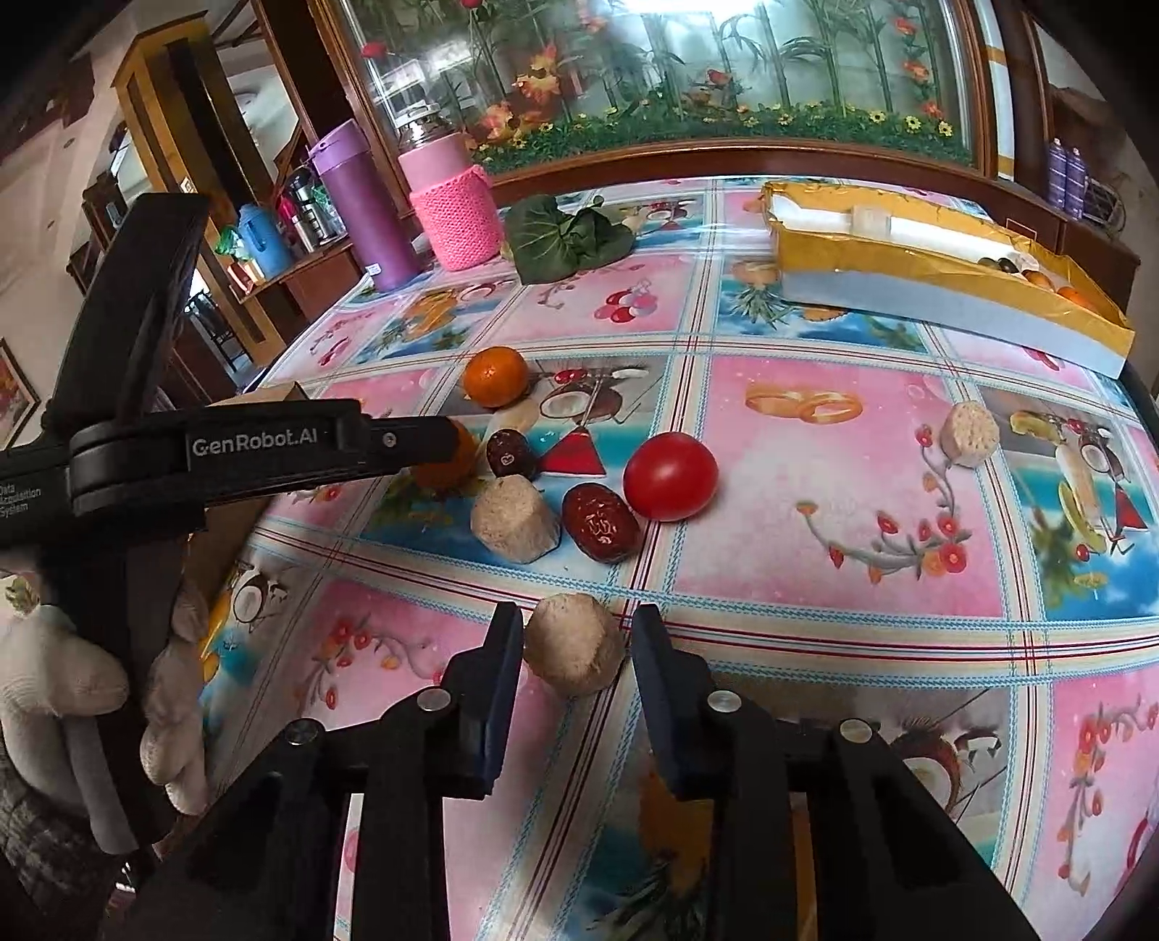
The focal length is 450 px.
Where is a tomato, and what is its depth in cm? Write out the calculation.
Position in the image: (670, 475)
Opposite edges: (636, 513), (704, 445)
Apparent size = sqrt((704 - 636)^2 + (513 - 445)^2) = 96 px
True size ≈ 3.2 cm
Depth = focal length * true size / apparent size = 450 * 3.2 / 96 = 15.0 cm
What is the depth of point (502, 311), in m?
0.307
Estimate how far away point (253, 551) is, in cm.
21.4
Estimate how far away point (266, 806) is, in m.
0.045
